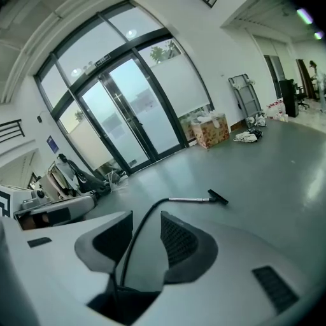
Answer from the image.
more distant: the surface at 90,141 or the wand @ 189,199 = surface at 90,141
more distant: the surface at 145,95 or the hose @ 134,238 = surface at 145,95
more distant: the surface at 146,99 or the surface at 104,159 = surface at 104,159
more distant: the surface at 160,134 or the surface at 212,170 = surface at 160,134
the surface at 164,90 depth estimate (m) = 1.73
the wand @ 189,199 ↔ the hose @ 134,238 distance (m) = 0.77
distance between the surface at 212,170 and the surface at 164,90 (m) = 1.76
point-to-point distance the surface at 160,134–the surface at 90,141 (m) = 1.73
